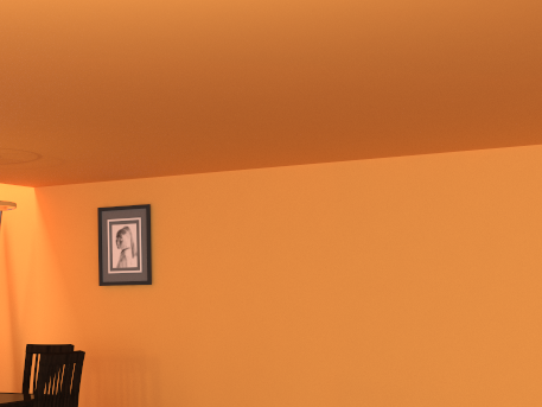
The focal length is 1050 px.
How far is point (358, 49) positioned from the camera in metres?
2.99

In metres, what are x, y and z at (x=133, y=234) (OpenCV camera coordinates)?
(-0.79, 0.18, 5.99)

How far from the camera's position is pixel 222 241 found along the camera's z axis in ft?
18.8

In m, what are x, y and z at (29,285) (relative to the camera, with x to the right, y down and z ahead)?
(-1.47, 0.50, 6.33)

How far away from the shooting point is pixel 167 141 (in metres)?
4.63

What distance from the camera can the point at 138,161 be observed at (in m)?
5.29

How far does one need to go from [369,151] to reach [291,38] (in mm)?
2294

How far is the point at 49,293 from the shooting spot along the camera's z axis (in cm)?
626

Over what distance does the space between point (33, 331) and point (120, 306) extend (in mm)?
659

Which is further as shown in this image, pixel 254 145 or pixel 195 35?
pixel 254 145

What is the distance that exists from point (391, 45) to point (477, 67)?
0.43 metres

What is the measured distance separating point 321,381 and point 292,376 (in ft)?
0.56

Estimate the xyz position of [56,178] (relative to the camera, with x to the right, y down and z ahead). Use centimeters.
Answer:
(-121, -14, 592)

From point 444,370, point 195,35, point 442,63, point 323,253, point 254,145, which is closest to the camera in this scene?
point 195,35

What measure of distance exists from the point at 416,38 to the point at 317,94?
0.79 m

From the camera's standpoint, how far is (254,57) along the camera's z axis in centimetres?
306

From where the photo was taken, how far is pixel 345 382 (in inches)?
211

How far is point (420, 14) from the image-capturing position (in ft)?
8.67

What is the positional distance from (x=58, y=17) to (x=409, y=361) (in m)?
3.15

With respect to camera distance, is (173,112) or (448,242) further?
(448,242)

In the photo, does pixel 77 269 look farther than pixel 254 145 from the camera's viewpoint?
Yes

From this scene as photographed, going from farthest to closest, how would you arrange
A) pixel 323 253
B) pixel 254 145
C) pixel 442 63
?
pixel 323 253
pixel 254 145
pixel 442 63

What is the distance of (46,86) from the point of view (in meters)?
3.38
